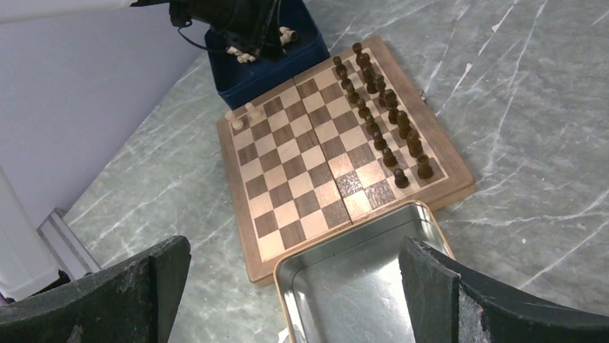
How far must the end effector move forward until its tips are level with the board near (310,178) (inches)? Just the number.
10.1
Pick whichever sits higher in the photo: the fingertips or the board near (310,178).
the board near (310,178)
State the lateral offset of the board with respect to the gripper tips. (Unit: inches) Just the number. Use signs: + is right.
+0.3
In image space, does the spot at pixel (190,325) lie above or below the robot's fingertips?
below
